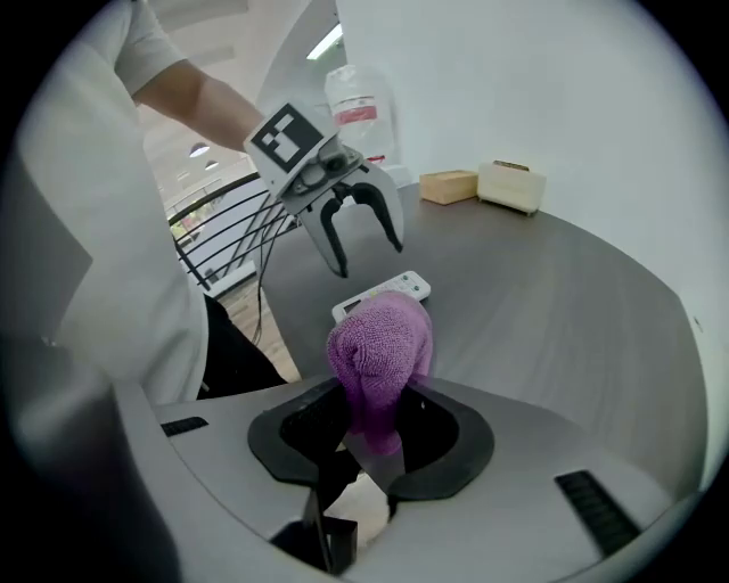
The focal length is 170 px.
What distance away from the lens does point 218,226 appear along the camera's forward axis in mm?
1634

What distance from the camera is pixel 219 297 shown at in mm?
1658

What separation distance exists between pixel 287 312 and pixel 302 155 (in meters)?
0.218

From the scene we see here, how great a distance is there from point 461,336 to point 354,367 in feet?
0.510

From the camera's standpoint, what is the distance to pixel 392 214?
18.8cm

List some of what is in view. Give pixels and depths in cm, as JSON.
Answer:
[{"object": "remote", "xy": [398, 286], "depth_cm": 23.5}, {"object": "cloth", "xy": [381, 364], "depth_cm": 7.6}]

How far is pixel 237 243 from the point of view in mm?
1926

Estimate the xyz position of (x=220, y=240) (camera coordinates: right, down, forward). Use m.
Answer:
(-1.919, -0.602, 1.726)

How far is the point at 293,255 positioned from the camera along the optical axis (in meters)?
0.395

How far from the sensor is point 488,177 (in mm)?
422

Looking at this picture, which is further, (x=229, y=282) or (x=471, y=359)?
(x=229, y=282)

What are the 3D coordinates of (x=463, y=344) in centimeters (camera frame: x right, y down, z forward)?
(10.6, 6.5, 17.8)

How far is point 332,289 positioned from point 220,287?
89.38 inches

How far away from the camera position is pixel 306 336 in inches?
8.60

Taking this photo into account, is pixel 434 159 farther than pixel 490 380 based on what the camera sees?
Yes

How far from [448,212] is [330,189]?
0.405 meters

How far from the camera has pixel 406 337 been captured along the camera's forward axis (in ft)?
0.278

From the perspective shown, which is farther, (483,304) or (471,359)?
(483,304)
